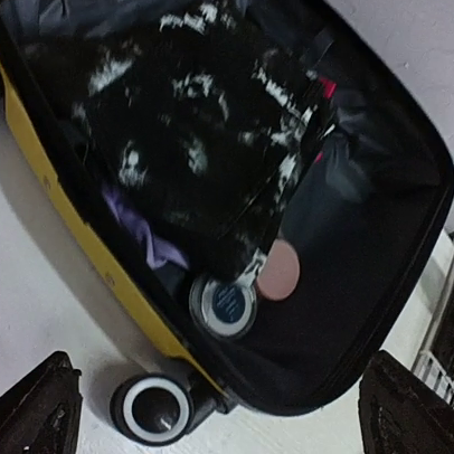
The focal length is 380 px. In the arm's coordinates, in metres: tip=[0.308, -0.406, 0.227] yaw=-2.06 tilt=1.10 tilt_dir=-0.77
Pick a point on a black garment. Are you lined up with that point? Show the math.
Black garment: at (205, 120)
Where the gripper would land, going straight down: (86, 385)
Error right in the picture ≈ 0.053 m
Error up in the picture ≈ 0.216 m
Picture right, in the arm's axes = (cos(yaw), sin(yaw)) = (cos(-2.06), sin(-2.06)) = (-0.470, -0.883)
Picture up, in the arm's axes = (-sin(yaw), cos(yaw)) = (0.883, -0.470)
Move = error right × picture right + error up × picture up = 0.053 × (-0.470, -0.883) + 0.216 × (0.883, -0.470) = (0.166, -0.148) m
Goal = tip + move = (0.308, -0.406) + (0.166, -0.148) = (0.474, -0.554) m
Distance to move = √(0.166² + (-0.148)²) = 0.222 m
Lined up (within 0.02 m)? 0.222 ≥ 0.02, so no
